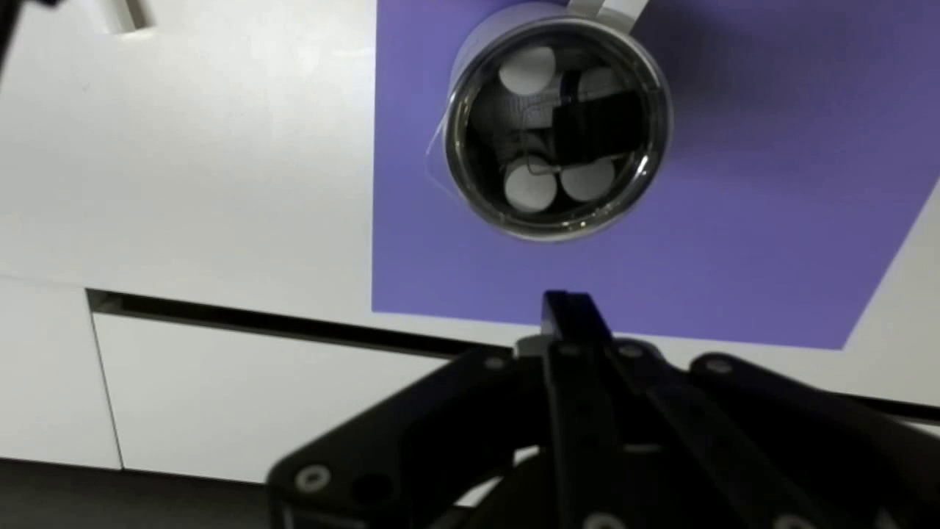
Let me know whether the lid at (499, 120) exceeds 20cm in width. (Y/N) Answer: N
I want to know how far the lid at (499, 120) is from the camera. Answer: 21.0cm
